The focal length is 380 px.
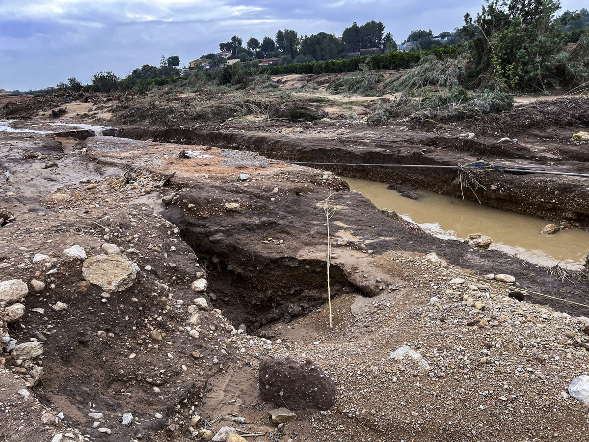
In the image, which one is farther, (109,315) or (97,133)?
(97,133)

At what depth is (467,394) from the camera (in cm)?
223

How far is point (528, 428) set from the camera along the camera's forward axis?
2.04 m

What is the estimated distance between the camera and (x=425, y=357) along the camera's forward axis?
2.52 metres

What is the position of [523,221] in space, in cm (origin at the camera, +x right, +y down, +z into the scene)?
(375, 1, 614)

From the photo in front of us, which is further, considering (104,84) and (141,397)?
(104,84)

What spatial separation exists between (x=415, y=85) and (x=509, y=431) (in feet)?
42.0

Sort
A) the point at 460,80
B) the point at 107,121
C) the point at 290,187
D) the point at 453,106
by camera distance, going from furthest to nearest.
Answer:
the point at 107,121, the point at 460,80, the point at 453,106, the point at 290,187

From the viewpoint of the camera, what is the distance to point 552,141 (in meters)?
7.31

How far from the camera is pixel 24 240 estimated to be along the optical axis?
3004mm

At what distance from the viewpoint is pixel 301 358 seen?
2592 mm

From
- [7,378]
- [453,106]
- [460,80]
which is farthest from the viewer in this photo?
[460,80]

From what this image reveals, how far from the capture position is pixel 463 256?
3.95 m

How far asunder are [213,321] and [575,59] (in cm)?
1313

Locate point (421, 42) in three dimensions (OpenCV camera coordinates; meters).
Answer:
(16.25, -22.85, 48.09)

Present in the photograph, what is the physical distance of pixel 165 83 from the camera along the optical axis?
28.5 metres

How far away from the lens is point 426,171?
7508 mm

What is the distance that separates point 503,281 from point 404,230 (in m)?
1.35

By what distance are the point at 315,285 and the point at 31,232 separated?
2638mm

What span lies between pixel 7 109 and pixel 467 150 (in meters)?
23.6

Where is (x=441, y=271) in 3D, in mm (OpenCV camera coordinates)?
(1336, 459, 3426)

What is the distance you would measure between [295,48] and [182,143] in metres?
41.0

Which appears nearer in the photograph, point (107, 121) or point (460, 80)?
point (460, 80)
